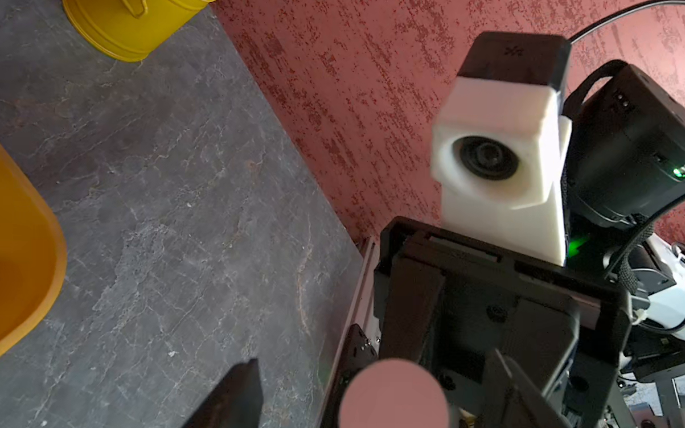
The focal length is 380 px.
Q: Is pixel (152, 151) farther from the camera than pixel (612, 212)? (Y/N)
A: Y
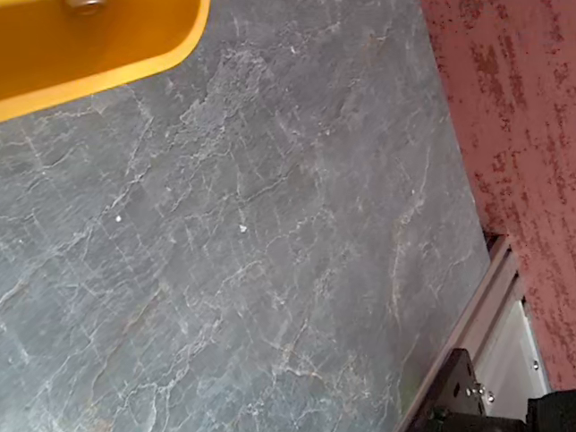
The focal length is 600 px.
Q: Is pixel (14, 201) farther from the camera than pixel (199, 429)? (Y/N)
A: N
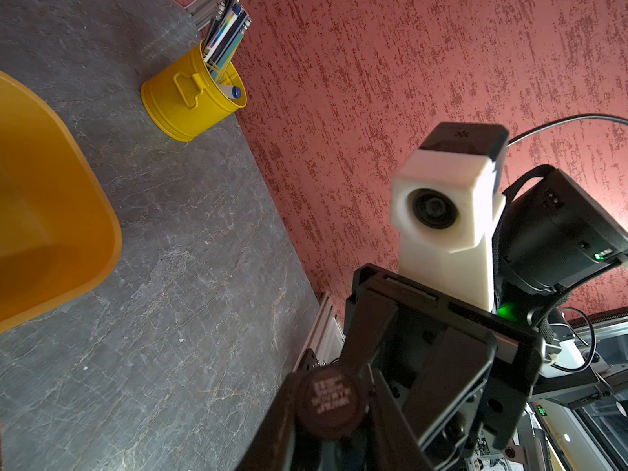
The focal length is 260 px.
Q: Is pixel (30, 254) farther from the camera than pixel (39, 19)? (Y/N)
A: N
